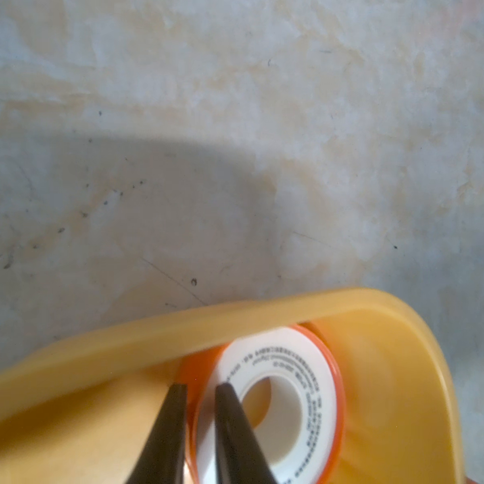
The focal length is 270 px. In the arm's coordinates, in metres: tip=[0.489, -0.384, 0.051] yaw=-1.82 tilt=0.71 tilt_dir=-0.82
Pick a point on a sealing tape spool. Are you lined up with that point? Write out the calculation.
Sealing tape spool: at (299, 432)
Where the gripper would land, going straight down: (179, 371)
Error right in the image ≈ 0.033 m
Error up in the image ≈ -0.013 m
Image right, in the arm's axes = (cos(yaw), sin(yaw)) = (cos(-1.82), sin(-1.82)) = (-0.247, -0.969)
Image up, in the arm's axes = (-sin(yaw), cos(yaw)) = (0.969, -0.247)
Move = error right × image right + error up × image up = 0.033 × (-0.247, -0.969) + (-0.013) × (0.969, -0.247) = (-0.021, -0.029) m
Target = tip + move = (0.489, -0.384) + (-0.021, -0.029) = (0.468, -0.413) m
Distance to move = √((-0.021)² + (-0.029)²) = 0.036 m
Lined up (within 0.02 m)? 0.036 ≥ 0.02, so no
